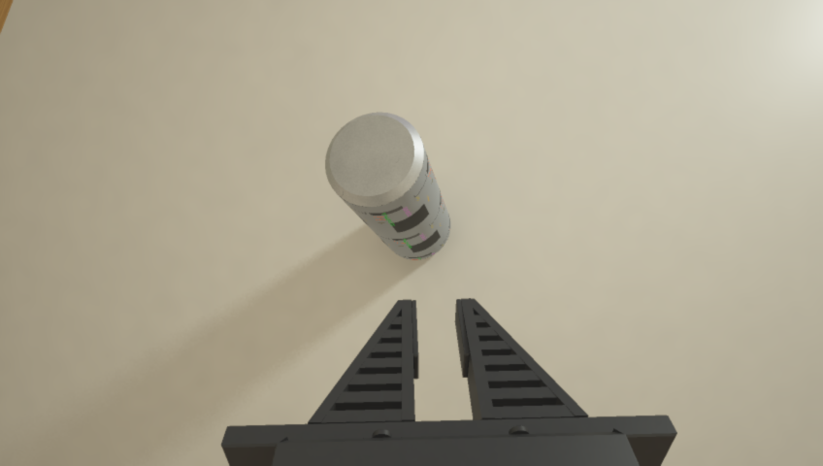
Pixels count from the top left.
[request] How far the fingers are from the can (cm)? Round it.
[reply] Around 9 cm to the can.
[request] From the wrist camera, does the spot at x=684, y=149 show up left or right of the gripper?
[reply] Hmm, right.
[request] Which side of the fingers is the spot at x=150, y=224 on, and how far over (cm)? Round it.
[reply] 23 cm to the left, roughly.
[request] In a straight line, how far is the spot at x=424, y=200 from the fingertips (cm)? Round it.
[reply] roughly 11 cm
